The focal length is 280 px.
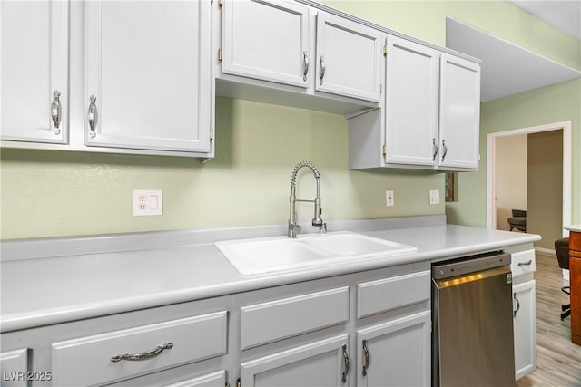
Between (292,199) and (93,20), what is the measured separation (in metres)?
1.14

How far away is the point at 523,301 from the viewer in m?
1.75

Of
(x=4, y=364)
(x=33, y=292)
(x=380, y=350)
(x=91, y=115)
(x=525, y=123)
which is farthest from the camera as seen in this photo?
(x=525, y=123)

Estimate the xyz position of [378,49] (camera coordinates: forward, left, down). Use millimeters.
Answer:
(1621, -506, -834)

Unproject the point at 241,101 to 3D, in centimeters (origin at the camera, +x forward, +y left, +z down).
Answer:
(159, 28, -52)

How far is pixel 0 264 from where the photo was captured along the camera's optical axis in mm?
1071

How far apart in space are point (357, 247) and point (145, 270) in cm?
114

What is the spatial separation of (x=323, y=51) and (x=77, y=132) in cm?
116

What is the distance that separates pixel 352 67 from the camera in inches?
60.9

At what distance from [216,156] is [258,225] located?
455mm

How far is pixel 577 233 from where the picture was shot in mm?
2107

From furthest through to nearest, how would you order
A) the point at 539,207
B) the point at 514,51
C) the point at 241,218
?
the point at 539,207, the point at 514,51, the point at 241,218

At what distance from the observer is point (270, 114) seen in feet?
5.48

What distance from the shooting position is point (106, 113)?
1045 millimetres

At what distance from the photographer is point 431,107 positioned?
6.01ft

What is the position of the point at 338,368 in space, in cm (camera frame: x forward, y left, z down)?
(112, -19, 70)

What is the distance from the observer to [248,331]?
0.93 m

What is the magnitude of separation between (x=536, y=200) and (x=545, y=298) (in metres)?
3.18

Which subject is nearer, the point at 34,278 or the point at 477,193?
the point at 34,278

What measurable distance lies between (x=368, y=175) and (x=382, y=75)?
0.68m

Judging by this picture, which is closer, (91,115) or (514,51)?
(91,115)

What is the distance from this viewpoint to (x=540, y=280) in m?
3.63

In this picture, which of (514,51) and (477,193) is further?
(477,193)
